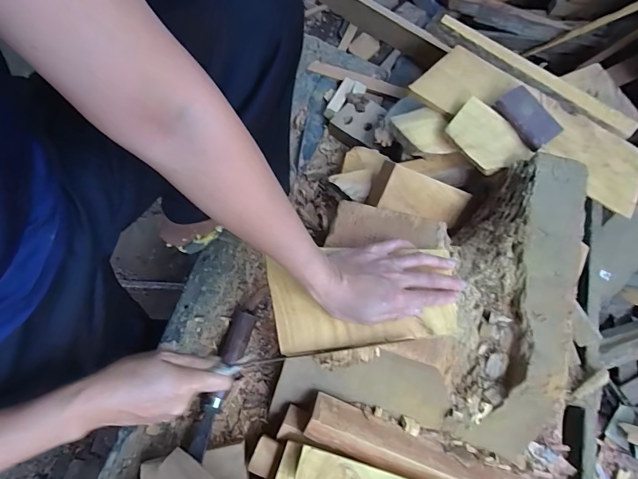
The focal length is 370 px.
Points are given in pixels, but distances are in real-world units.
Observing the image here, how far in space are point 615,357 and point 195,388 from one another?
1.17 meters

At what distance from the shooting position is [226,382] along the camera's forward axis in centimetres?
39.4

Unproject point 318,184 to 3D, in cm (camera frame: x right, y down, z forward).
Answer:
(0.0, -10.0, 66.3)

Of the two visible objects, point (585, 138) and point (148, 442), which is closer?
point (148, 442)

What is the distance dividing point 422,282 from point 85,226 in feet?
1.17

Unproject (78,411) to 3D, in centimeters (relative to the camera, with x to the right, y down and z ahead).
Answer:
(-21.4, 15.3, 32.7)

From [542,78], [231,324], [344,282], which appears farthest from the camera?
[542,78]

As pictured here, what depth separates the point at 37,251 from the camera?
321 millimetres

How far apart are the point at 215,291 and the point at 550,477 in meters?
0.57

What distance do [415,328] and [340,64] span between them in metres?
0.59

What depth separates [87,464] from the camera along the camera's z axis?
1.03 m

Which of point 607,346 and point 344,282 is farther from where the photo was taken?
point 607,346

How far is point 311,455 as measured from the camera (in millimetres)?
444

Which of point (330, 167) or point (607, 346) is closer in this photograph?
point (330, 167)

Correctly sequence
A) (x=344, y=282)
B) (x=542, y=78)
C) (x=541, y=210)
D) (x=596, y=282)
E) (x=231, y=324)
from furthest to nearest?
(x=596, y=282) > (x=542, y=78) > (x=231, y=324) > (x=541, y=210) > (x=344, y=282)

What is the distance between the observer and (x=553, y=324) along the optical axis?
0.44m

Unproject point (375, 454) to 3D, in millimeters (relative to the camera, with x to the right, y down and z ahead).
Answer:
(69, 262, 448)

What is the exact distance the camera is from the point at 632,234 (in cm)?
100.9

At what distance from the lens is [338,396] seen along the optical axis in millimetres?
482

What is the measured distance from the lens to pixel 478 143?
0.57m

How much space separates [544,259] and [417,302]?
0.667ft

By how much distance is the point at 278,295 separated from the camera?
0.42 metres

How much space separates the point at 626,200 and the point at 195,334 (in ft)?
2.37
